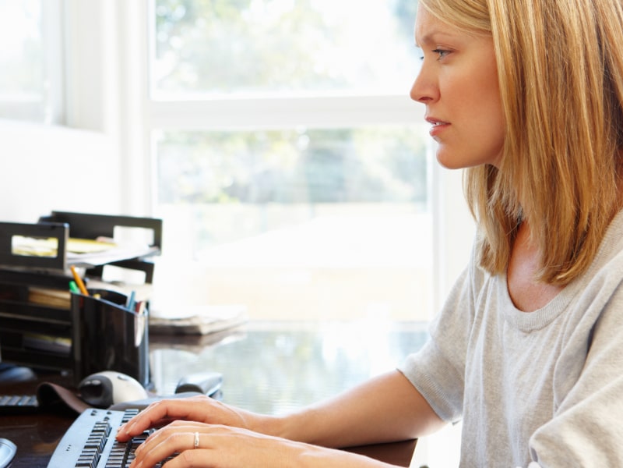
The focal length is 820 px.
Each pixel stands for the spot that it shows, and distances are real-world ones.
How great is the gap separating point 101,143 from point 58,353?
109 cm

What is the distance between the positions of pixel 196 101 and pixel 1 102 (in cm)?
70

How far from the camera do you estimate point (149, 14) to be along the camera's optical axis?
259 centimetres

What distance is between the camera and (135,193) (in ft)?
8.37

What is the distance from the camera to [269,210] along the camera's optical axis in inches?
102

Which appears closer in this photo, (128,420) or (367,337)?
(128,420)

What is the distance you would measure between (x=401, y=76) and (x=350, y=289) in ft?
2.24

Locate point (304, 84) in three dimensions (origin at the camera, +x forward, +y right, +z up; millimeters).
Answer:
(2554, -24, 466)

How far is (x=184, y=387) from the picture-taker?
1.25m

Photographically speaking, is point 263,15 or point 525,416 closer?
point 525,416

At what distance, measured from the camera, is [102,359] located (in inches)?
50.9

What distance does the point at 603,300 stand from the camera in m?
0.80

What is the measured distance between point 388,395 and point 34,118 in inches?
58.1

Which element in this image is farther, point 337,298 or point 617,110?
point 337,298

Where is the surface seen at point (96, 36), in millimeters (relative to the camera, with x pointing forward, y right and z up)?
(2376, -633, 583)

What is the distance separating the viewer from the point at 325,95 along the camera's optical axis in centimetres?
252

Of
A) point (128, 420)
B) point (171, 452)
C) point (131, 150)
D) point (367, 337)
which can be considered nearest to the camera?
point (171, 452)

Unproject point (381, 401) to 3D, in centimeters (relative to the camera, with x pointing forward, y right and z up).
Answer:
(112, 9, -23)

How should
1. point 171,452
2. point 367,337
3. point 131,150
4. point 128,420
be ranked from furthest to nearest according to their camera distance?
point 131,150 > point 367,337 > point 128,420 > point 171,452

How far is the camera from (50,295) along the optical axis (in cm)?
139

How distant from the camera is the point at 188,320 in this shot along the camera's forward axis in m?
1.78

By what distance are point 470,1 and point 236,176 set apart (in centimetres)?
173

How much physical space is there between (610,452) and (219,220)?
199 centimetres
